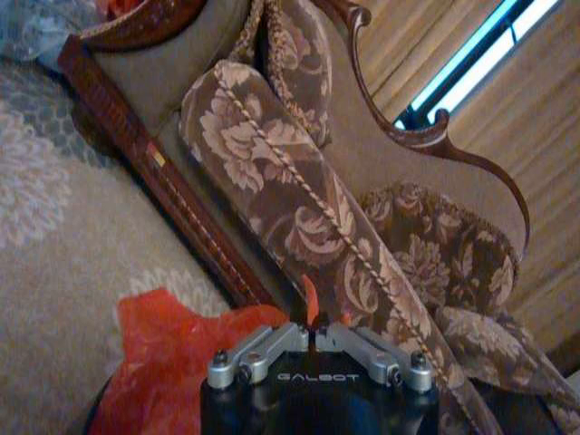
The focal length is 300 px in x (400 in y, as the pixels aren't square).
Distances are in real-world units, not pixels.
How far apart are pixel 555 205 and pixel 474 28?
3.767ft

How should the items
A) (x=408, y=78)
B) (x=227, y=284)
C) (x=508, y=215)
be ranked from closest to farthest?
1. (x=227, y=284)
2. (x=508, y=215)
3. (x=408, y=78)

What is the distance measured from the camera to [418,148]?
1625 millimetres

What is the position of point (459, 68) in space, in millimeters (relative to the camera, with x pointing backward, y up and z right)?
(-2115, 816, 1181)

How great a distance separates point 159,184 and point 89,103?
0.765 feet

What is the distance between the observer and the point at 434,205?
139.0 centimetres

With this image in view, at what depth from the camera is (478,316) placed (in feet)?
4.210

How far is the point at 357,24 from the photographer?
4.955ft

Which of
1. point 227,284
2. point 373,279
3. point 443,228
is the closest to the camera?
point 373,279

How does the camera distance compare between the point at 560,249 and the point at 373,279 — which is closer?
the point at 373,279

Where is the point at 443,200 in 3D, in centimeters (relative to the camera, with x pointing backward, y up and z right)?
(-142.4, 6.8, 71.9)

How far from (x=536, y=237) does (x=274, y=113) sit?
241.0cm

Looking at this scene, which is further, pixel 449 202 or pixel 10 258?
pixel 449 202

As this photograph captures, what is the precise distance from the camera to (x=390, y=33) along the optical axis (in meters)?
1.952

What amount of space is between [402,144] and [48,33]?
150.0cm

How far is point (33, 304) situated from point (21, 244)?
0.101 m

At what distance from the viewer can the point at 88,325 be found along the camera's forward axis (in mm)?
581

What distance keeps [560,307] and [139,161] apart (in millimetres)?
3040

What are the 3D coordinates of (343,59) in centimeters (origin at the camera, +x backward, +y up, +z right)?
(-151.1, 61.6, 24.6)

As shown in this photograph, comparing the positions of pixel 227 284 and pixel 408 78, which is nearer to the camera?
pixel 227 284

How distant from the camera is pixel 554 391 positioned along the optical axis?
104.0 centimetres

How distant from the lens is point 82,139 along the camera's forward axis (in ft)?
2.666

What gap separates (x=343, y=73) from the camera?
150.9 cm
